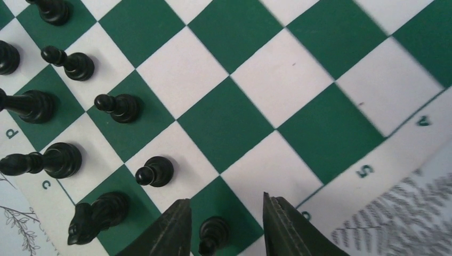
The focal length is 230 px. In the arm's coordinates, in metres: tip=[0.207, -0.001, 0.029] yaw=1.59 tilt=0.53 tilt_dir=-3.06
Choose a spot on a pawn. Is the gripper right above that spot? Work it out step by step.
Pawn: pixel (77, 63)
Spot straight below the gripper: (233, 200)
Offset right in the image: about -0.083 m
Offset up in the image: about 0.072 m
Image right, in the arm's axes = (cos(yaw), sin(yaw)) = (cos(1.59), sin(1.59)) = (-0.019, 1.000)
Image up, in the arm's axes = (-sin(yaw), cos(yaw)) = (-1.000, -0.019)
Move = offset right * image right + offset up * image up = -0.083 * (-0.019, 1.000) + 0.072 * (-1.000, -0.019) = (-0.070, -0.084) m
Goal = tip + move = (0.207, -0.001) + (-0.070, -0.084) = (0.137, -0.085) m
Distance to move = sqrt((-0.070)^2 + (-0.084)^2) = 0.109 m
Lined up (within 0.02 m)? 0.109 >= 0.02, so no
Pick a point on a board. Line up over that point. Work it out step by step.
Board: pixel (291, 90)
Spot straight below the gripper: (233, 200)
Offset right in the image: about 0.030 m
Offset up in the image: about 0.055 m
Image right, in the arm's axes = (cos(yaw), sin(yaw)) = (cos(1.59), sin(1.59)) = (-0.019, 1.000)
Image up, in the arm's axes = (-sin(yaw), cos(yaw)) = (-1.000, -0.019)
Move = offset right * image right + offset up * image up = 0.030 * (-0.019, 1.000) + 0.055 * (-1.000, -0.019) = (-0.056, 0.029) m
Goal = tip + move = (0.207, -0.001) + (-0.056, 0.029) = (0.151, 0.028) m
Distance to move = sqrt((-0.056)^2 + 0.029^2) = 0.063 m
Lined up to begin with (within 0.02 m)? 0.063 >= 0.02, so no
